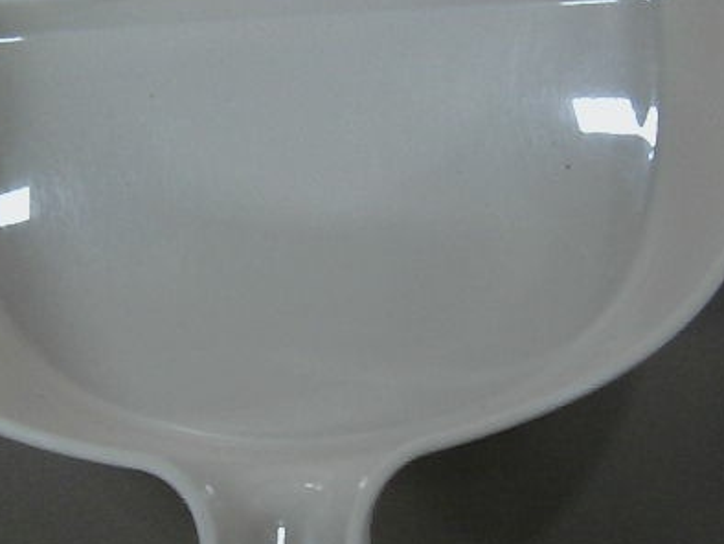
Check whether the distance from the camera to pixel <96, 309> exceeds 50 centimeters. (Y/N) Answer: N.
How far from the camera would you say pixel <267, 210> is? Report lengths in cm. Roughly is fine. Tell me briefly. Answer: Relative to the camera, pixel <267, 210> sits at a depth of 24 centimeters.
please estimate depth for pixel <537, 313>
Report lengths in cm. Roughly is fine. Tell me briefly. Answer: The range from the camera to pixel <537, 313> is 22 centimeters.
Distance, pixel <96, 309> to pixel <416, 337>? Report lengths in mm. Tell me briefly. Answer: Pixel <96, 309> and pixel <416, 337> sit about 86 millimeters from each other.
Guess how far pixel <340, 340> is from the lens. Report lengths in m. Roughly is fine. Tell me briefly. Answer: The distance from the camera to pixel <340, 340> is 0.22 meters.
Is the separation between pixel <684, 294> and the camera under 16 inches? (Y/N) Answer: Y.
